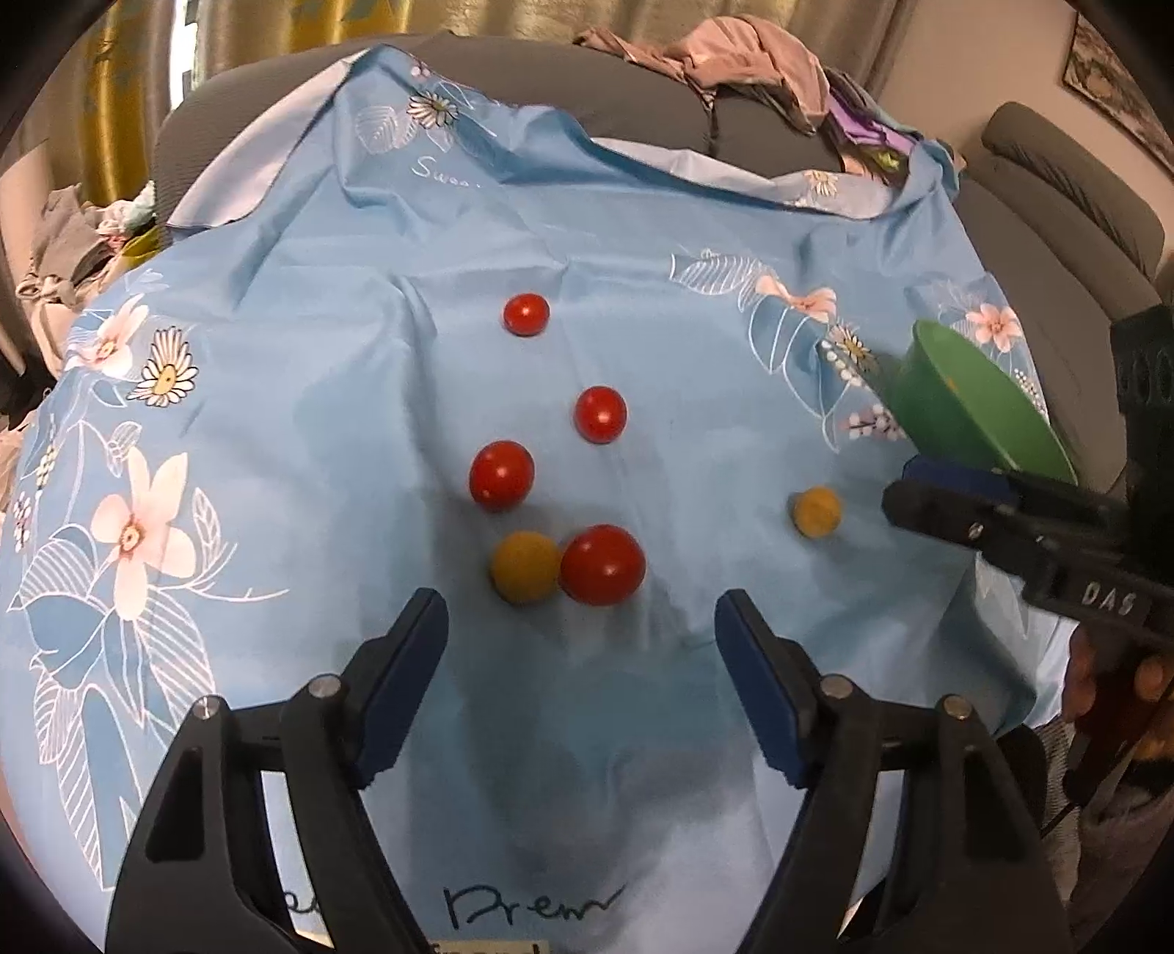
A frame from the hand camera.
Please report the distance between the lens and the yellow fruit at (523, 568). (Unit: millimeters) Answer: The depth is 157 millimeters.
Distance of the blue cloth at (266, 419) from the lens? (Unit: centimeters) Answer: I'd estimate 18 centimeters.
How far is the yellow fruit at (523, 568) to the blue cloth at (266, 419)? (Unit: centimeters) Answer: Just about 16 centimeters.
